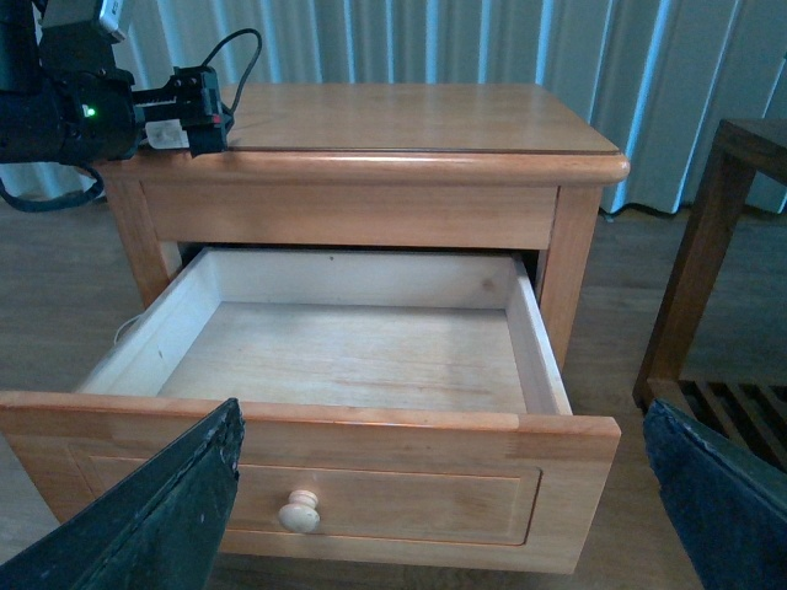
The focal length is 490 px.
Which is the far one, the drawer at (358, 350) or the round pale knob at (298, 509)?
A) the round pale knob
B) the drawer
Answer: B) the drawer
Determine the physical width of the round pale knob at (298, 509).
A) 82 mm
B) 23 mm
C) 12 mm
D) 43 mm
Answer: B) 23 mm
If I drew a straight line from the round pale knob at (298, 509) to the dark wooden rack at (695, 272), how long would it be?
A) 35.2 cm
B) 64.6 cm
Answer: B) 64.6 cm
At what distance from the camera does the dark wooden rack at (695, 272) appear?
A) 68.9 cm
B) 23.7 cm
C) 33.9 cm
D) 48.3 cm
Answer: A) 68.9 cm
